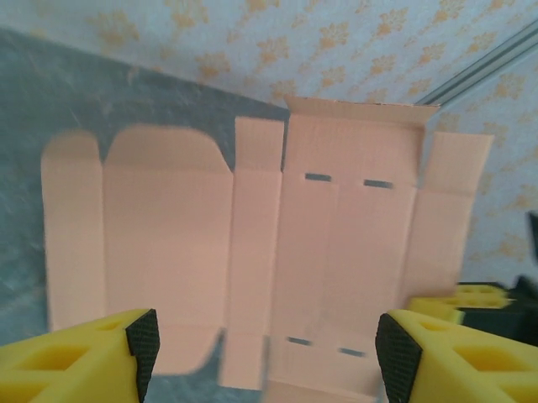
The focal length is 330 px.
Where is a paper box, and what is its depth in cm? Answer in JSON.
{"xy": [292, 258], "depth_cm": 27.0}
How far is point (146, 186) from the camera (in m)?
0.244
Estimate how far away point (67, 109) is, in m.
0.359
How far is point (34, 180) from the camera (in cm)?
30.8
